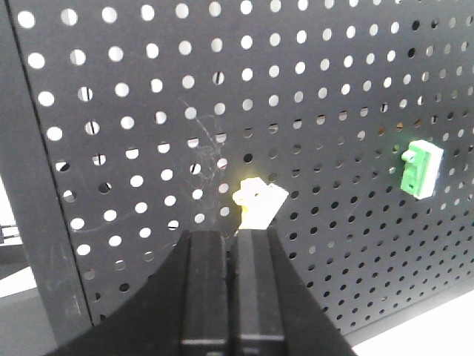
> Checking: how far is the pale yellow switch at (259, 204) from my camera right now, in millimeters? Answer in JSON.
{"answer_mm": 208}
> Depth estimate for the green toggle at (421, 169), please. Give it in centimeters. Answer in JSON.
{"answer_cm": 24.6}
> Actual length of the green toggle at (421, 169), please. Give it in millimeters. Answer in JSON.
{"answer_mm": 38}
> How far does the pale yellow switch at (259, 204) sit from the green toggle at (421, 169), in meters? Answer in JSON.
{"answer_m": 0.119}
